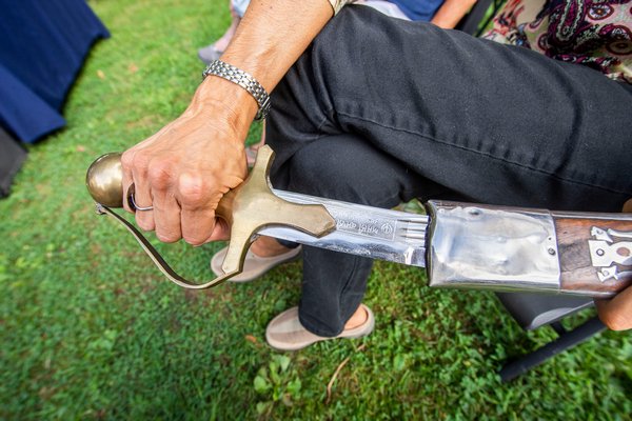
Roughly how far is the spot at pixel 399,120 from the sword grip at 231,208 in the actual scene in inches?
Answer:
7.0 inches.
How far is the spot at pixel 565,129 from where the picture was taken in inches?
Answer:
14.3 inches.
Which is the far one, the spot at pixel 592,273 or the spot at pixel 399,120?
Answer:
The spot at pixel 399,120.
